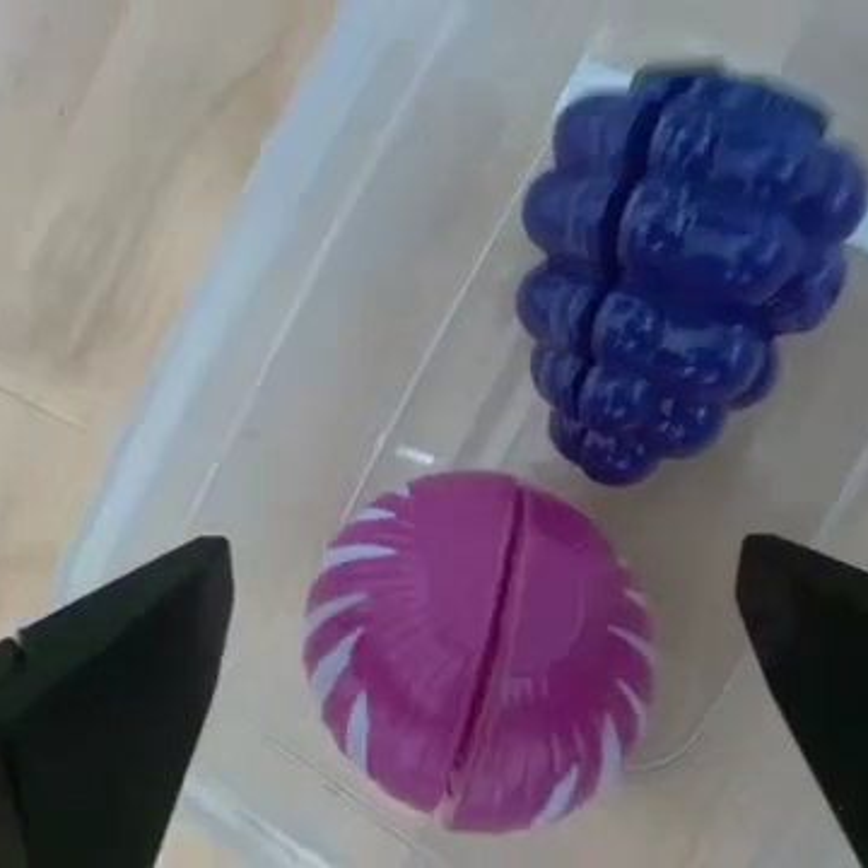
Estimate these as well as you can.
**Question:** Tell me the horizontal and vertical moves to align the end effector with the pink ball at pixel (476, 649). Give it in centimeters.
**Answer:** left by 0.3 and down by 0.4

**Question:** How much reach is still needed along the approach axis to get level with the purple knobbly fruit at pixel (707, 244) (centimeters)?
**Answer:** 1.1

**Question:** To point the jaws dead-on at the purple knobbly fruit at pixel (707, 244), how much should they move horizontally and vertically in the tool frame (centimeters)?
**Answer:** right by 2.8 and up by 4.4

